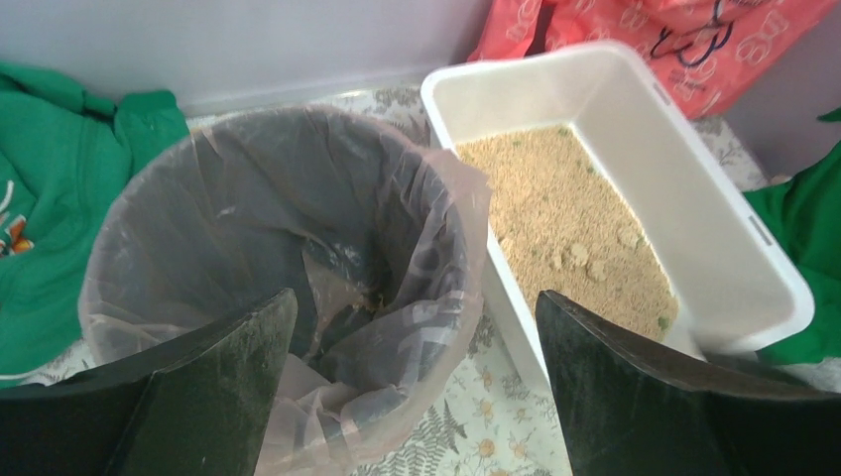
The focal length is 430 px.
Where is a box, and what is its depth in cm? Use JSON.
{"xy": [585, 86], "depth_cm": 62.7}
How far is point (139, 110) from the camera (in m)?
0.597
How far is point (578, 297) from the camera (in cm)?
56.7
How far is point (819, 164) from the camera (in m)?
0.611
